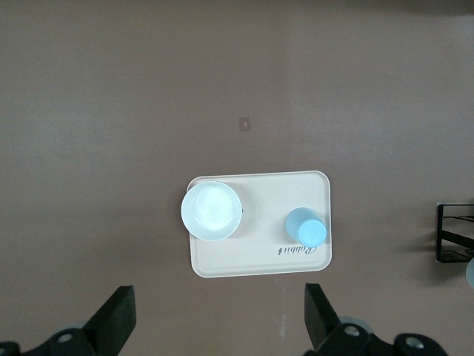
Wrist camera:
Not the length, the width: how wide is the light blue cup at (x=305, y=228)? -> 6.3 cm
From the camera, how far is the tray at (x=259, y=248)? -> 62.7 cm
